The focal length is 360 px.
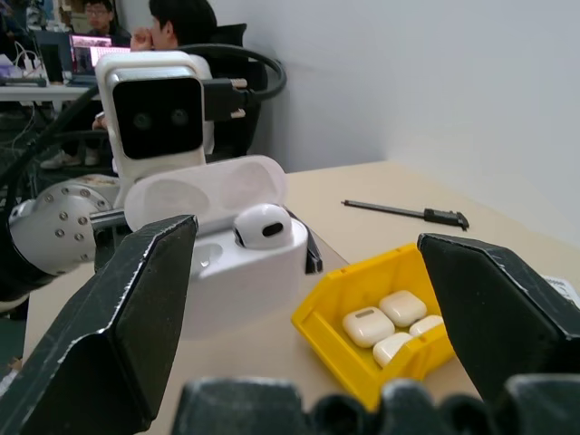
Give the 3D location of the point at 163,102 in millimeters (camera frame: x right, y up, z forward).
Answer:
(-55, 50, 159)

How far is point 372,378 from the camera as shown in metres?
0.287

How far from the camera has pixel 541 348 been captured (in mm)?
59

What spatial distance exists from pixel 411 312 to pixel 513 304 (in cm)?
34.9

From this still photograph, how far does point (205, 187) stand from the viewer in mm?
162

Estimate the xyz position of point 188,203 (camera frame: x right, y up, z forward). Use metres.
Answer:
(-0.044, 0.006, 0.160)

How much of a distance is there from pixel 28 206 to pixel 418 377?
330 mm

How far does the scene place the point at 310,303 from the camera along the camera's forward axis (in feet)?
1.116

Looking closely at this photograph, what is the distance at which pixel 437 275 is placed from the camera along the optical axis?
0.093 m

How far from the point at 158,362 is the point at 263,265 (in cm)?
7.8

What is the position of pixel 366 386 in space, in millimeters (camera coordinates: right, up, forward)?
(65, -138, 288)

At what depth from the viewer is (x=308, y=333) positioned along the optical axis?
13.59 inches

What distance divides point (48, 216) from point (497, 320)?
9.79 inches

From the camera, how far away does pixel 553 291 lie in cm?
6.3

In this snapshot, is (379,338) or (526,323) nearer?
(526,323)

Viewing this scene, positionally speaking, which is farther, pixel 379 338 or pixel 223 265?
pixel 379 338

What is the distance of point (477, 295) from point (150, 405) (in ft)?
0.223

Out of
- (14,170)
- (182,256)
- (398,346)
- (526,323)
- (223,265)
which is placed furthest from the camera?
(398,346)

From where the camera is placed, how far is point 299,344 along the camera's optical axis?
36.7 cm

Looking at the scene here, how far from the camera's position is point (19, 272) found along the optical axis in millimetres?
231

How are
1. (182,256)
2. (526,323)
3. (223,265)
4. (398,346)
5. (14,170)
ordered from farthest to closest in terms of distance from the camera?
(398,346), (14,170), (223,265), (182,256), (526,323)

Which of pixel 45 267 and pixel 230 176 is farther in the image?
pixel 45 267

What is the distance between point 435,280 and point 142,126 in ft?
0.438
